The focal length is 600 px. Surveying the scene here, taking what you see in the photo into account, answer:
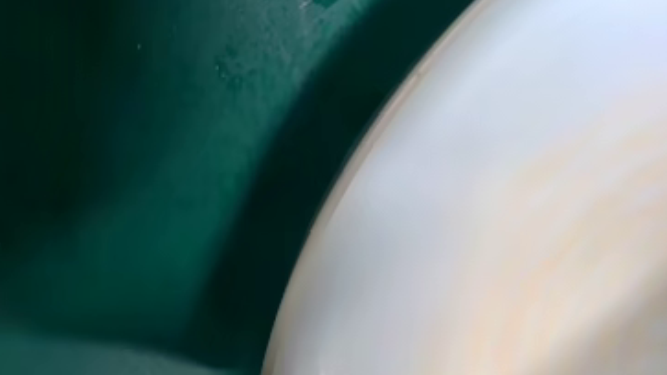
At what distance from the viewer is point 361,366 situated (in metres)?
0.110

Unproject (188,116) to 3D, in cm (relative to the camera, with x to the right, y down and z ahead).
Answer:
(-2.2, -1.1, 8.8)

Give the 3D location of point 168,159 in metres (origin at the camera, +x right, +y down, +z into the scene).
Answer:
(-0.025, -0.004, 0.089)

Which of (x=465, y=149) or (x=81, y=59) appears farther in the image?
(x=465, y=149)

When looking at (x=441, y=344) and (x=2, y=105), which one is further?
(x=441, y=344)

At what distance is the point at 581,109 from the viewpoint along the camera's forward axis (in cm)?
10.5

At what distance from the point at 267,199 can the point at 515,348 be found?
5.8 centimetres

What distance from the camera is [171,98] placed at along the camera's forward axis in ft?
0.286

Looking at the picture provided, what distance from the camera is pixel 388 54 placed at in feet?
0.308

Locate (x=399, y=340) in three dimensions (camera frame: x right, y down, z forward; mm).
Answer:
(12, 28, 110)

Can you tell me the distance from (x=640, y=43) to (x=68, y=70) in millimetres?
90

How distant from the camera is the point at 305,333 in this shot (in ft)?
0.343

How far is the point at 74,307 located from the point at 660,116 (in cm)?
10.5

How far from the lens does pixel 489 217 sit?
0.353 ft

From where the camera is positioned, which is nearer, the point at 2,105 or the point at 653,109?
the point at 2,105

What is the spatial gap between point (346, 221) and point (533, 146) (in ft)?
0.112

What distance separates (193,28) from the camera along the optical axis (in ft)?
0.279

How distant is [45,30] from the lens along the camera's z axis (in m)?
0.079

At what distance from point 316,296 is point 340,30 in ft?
0.145

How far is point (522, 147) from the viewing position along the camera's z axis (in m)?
0.105
